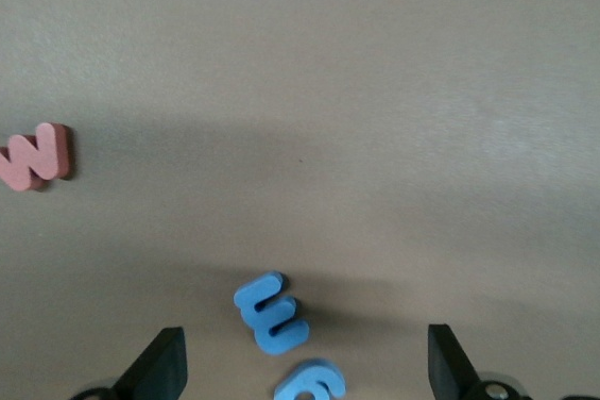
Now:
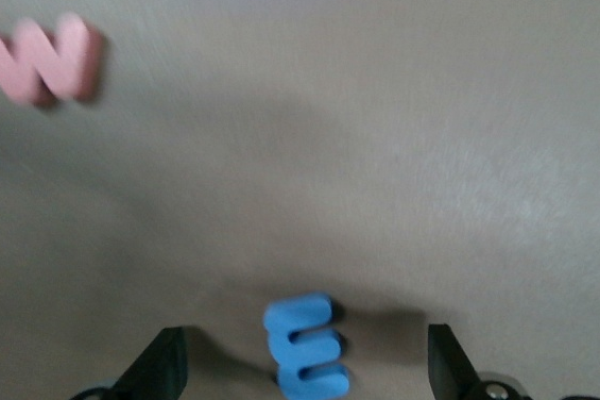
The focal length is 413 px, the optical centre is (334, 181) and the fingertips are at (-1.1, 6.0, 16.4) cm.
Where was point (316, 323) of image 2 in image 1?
[272, 294]
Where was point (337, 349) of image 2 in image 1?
[293, 309]
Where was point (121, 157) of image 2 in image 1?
[105, 210]
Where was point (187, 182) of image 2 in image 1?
[159, 216]
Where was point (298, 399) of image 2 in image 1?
[273, 351]
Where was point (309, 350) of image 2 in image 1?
[272, 314]
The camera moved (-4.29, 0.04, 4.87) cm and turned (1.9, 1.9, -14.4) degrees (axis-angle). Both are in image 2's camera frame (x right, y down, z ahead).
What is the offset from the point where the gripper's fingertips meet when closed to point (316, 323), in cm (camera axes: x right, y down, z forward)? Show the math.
In image 1: (272, 294)
Lens distortion: small
Without the rotation = (272, 294) rotated by (-1.9, -1.9, 14.4) degrees = (229, 288)
Disparity in x = 229 - 316 = -87 px
Pixels from centre = 229 - 334 = -105 px
Depth = (focal length * move right - pixels from centre * move ahead) / disparity = (413 * (-4.29) - (-105) * 4.87) / (-87) = (-1771.77 - (-511.35)) / (-87) = -1260.42 / (-87) = 14.5 cm
Right of the camera = (x - centre x) * depth / focal length = (316 - 334) * 14.5 / 413 = -0.6 cm
Down from the camera = (y - centre y) * depth / focal length = (323 - 181) * 14.5 / 413 = 5.0 cm
From the fingertips = (right, down, depth) - fingertips = (-0.6, 5.0, 14.5) - (-1.1, 6.0, 16.4) = (0.5, -1.0, -1.9) cm
Between the fingers? maybe
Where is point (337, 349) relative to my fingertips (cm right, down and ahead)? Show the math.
In image 1: (293, 309)
Lens distortion: small
Without the rotation = (293, 309) rotated by (-1.9, -1.9, 14.4) degrees = (246, 308)
Disparity in x = 246 - 337 = -91 px
Pixels from centre = 246 - 334 = -88 px
Depth = (focal length * move right - pixels from centre * move ahead) / disparity = (413 * (-4.29) - (-88) * 4.87) / (-91) = (-1771.77 - (-428.56)) / (-91) = -1343.21 / (-91) = 14.8 cm
Right of the camera = (x - centre x) * depth / focal length = (337 - 334) * 14.8 / 413 = 0.1 cm
Down from the camera = (y - centre y) * depth / focal length = (349 - 181) * 14.8 / 413 = 6.0 cm
From the fingertips = (right, down, depth) - fingertips = (0.1, 6.0, 14.8) - (-1.1, 6.0, 16.4) = (1.2, 0.0, -1.6) cm
Between the fingers? yes
